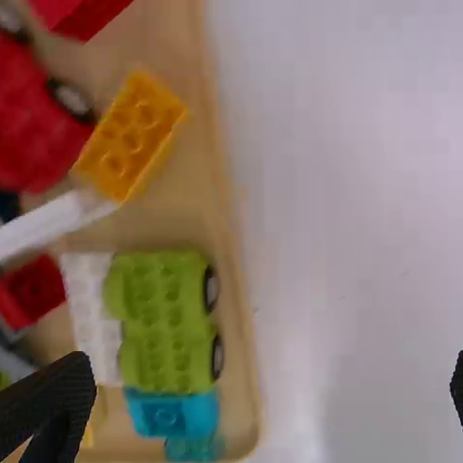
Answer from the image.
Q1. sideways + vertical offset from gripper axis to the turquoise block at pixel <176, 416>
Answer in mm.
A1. left by 63 mm, down by 138 mm

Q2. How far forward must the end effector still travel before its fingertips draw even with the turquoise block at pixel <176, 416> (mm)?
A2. 95 mm

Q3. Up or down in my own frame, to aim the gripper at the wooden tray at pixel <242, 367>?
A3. down

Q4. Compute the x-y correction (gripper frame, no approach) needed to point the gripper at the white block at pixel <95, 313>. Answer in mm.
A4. left by 111 mm, down by 75 mm

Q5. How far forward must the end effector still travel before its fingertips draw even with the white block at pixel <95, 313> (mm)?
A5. 120 mm

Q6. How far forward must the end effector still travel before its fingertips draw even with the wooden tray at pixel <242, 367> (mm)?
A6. 118 mm

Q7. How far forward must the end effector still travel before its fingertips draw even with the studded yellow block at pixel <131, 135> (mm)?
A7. 117 mm

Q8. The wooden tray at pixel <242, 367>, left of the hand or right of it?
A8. left

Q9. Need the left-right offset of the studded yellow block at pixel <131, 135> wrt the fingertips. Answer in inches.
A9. left by 2.7 in

